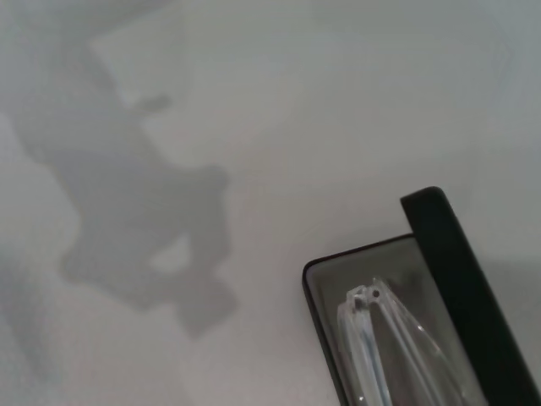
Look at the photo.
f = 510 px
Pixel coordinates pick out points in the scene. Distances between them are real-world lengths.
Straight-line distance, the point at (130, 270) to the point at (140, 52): 14.4 centimetres.
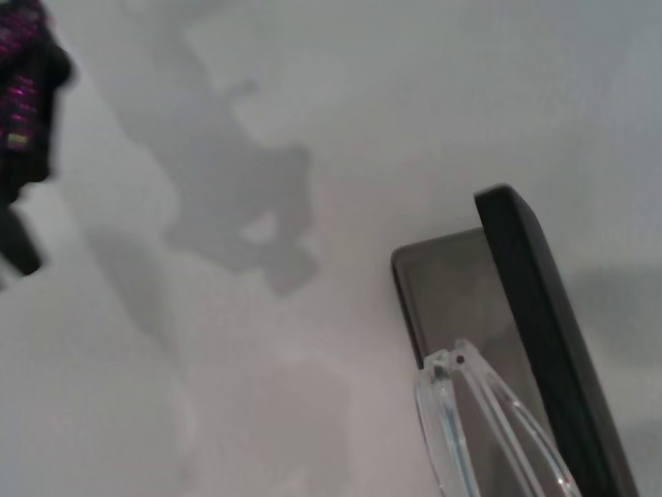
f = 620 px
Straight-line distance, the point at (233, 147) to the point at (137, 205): 6.6 centimetres.
